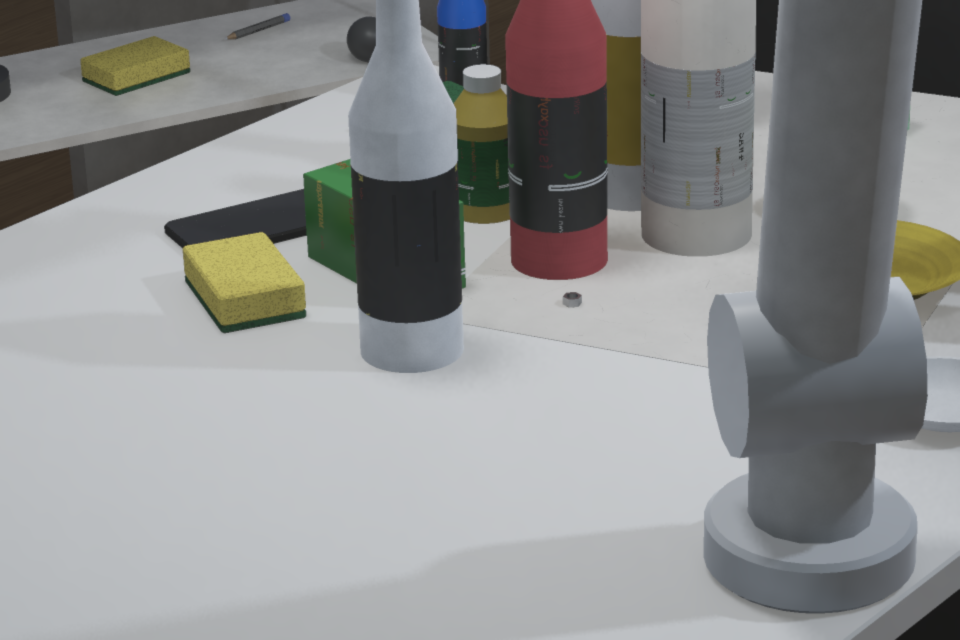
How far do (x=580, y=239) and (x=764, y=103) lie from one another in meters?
0.40

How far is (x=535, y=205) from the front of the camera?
2.05 meters

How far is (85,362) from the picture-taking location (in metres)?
1.97

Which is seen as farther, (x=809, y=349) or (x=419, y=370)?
(x=419, y=370)

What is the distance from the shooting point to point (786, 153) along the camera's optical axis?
1.52 metres

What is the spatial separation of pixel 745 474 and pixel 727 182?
417mm

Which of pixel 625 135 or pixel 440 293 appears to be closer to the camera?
pixel 440 293

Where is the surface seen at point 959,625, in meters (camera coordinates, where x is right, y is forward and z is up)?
(0.494, 2.779, -0.315)

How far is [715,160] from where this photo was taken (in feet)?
6.80

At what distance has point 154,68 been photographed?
3.31 metres

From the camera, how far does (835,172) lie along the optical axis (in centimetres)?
150.7

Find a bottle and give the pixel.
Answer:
[483, 146]

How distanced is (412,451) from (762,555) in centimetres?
30.2

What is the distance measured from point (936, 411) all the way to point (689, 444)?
0.575 feet

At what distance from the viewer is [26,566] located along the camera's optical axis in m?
1.71

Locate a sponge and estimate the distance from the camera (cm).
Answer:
(244, 282), 201.8 cm

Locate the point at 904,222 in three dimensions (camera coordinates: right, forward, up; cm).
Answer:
(33.2, 210.6, 7.6)

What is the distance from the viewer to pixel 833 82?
4.834ft

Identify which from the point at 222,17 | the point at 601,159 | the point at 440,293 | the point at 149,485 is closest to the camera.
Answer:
the point at 149,485
